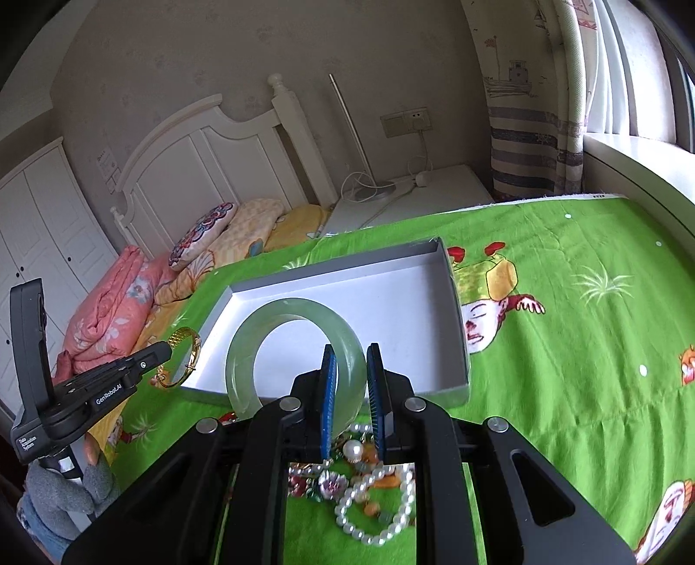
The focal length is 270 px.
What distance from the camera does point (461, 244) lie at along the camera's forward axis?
0.962 ft

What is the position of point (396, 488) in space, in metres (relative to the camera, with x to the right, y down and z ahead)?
(0.030, 0.127, 0.133)

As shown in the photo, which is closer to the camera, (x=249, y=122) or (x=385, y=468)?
(x=385, y=468)

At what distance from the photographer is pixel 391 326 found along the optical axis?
0.238 metres

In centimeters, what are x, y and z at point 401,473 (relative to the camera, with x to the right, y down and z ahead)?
(3.3, 11.7, 13.7)

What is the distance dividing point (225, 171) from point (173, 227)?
564mm

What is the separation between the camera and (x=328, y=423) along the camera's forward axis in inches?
2.85

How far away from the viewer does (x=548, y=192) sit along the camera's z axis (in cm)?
52.1

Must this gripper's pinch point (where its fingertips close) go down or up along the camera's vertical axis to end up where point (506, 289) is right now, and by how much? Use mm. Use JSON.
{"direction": "up", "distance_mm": 35}

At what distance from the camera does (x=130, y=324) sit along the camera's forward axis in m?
0.801

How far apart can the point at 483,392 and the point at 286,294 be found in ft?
0.838

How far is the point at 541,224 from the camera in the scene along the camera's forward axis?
0.874 feet

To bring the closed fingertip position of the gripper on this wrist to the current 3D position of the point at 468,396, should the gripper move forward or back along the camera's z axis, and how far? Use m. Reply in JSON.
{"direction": "forward", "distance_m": 0.020}

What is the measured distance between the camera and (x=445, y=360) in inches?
7.50

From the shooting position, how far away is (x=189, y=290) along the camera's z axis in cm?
86.9

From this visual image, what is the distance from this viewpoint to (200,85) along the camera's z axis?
30.44 inches

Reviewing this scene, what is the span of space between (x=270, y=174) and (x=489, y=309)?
3.382ft

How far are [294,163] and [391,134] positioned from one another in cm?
39.5

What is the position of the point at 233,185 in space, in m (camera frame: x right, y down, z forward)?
(-0.522, -0.457, 1.057)

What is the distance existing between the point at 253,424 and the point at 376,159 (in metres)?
1.014

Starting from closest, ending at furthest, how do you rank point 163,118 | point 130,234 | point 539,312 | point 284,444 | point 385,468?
point 284,444 < point 385,468 < point 539,312 < point 163,118 < point 130,234

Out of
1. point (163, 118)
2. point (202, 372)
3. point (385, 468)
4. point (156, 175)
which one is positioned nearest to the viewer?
point (385, 468)

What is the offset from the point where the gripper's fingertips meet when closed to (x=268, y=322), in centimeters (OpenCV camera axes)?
(-4.4, -1.8, 0.7)

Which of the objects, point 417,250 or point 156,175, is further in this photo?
point 156,175

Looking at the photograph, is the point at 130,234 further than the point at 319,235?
Yes

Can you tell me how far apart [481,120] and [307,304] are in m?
0.988

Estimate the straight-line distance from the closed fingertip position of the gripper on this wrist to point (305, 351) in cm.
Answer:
13.1
